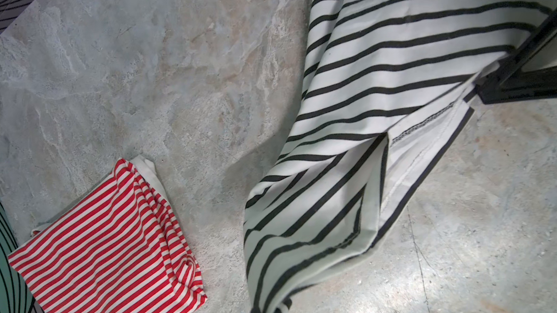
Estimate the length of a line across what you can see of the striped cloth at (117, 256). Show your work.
Actual span ≈ 20.7 cm
Endpoints: (38, 302), (178, 222)
Apparent span = sqrt((178 - 38)^2 + (302 - 222)^2) = 161 px
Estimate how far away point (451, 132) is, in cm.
21.0
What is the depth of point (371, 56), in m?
0.211
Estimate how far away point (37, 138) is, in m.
0.326
